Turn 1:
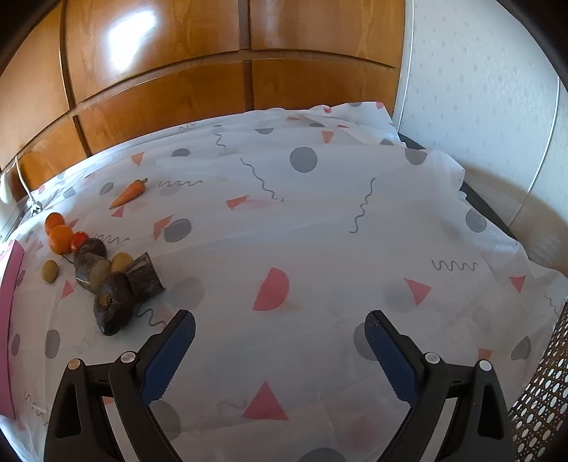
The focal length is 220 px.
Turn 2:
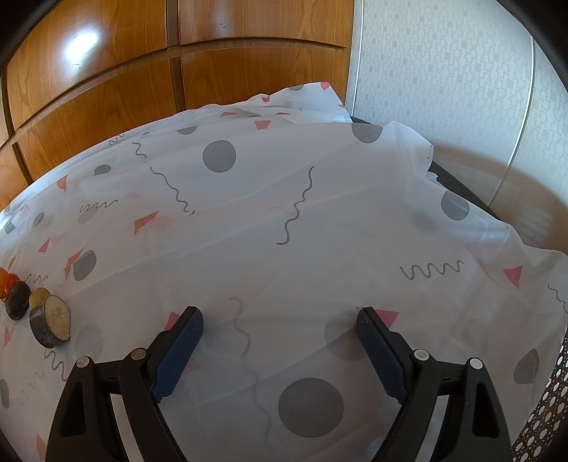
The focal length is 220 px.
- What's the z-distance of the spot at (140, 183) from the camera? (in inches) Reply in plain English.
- The distance between the lens and the spot at (140, 183) is 7.4 inches.
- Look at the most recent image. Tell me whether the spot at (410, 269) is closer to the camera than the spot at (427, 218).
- yes
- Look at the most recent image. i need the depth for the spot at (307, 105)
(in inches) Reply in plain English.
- The spot at (307, 105) is at a depth of 12.2 inches.
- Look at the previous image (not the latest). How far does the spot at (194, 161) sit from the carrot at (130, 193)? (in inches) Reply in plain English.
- The direct distance between the carrot at (130, 193) and the spot at (194, 161) works out to 4.0 inches.
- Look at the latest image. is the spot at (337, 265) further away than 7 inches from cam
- no
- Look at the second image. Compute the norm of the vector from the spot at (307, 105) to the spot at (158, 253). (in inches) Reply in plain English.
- The segment joining the spot at (307, 105) and the spot at (158, 253) has a length of 12.9 inches.
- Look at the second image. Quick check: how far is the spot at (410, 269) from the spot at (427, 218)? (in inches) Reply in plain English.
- The vector from the spot at (410, 269) to the spot at (427, 218) has a length of 2.8 inches.
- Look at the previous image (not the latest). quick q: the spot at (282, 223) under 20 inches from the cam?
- yes
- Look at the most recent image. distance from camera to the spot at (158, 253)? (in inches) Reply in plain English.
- The camera sees the spot at (158, 253) at a depth of 5.5 inches.
